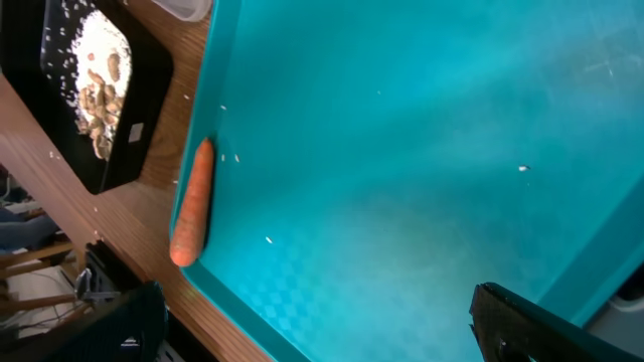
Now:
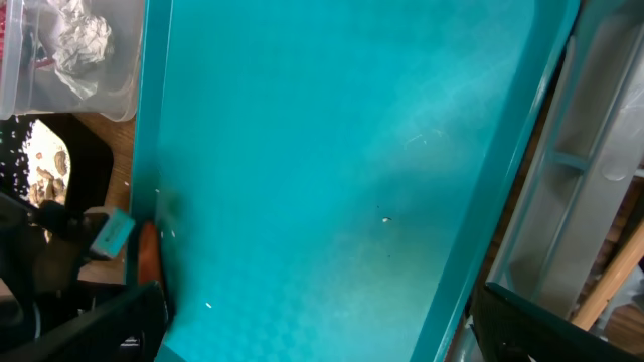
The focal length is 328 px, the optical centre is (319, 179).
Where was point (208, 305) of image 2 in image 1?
[267, 239]
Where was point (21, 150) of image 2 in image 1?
[70, 50]
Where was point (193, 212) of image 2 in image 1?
[264, 136]
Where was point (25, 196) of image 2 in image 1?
[72, 102]
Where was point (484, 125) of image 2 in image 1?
out of view
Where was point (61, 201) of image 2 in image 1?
[113, 110]
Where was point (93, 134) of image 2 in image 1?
[152, 36]
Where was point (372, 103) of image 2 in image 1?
[540, 15]
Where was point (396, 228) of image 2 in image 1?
[534, 181]
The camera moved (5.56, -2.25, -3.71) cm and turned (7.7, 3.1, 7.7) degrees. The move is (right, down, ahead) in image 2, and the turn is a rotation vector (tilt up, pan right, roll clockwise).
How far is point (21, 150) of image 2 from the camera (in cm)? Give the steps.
Same point in image 1: (70, 50)
Lens distortion: small
Corrected for the turn = (70, 50) rotated by (-7.7, -3.1, -7.7) degrees = (38, 129)
Parallax in y = 129 - 150 = -21 px
Pixels from centre = 129 - 179 = -50 px
Depth = (focal length * move down - pixels from centre * move ahead) / parallax = (328 * (-2.25) - (-50) * (-3.71)) / (-21) = (-738 - 185.5) / (-21) = -923.5 / (-21) = 44.0 cm
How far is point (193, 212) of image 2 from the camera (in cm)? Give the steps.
Same point in image 1: (264, 136)
Lens distortion: small
Corrected for the turn = (264, 136) rotated by (-7.7, -3.1, -7.7) degrees = (244, 189)
Parallax in x = 244 - 193 = 51 px
Pixels from centre = 244 - 319 = -75 px
Depth = (focal length * move right - pixels from centre * move ahead) / parallax = (328 * 5.56 - (-75) * (-3.71)) / 51 = (1823.68 - 278.25) / 51 = 1545.43 / 51 = 30.3 cm
